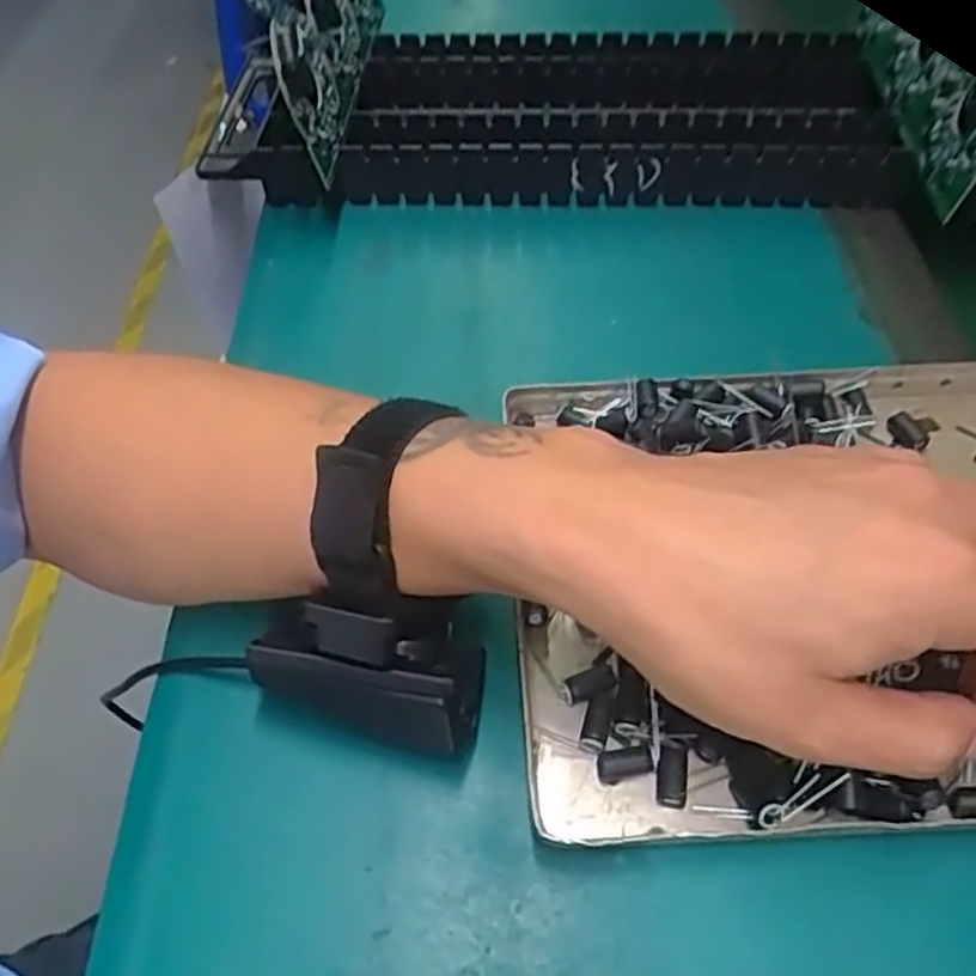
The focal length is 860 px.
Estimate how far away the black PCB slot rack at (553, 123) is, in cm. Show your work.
Endpoints: (215, 123), (891, 119)
Actual size ~ 38.5 cm
Size in the image = sqrt((891 - 215)**2 + (123 - 119)**2) = 676 px
Distance = focal length * actual size / size in the image = 860 * 38.5 / 676 = 49.0 cm
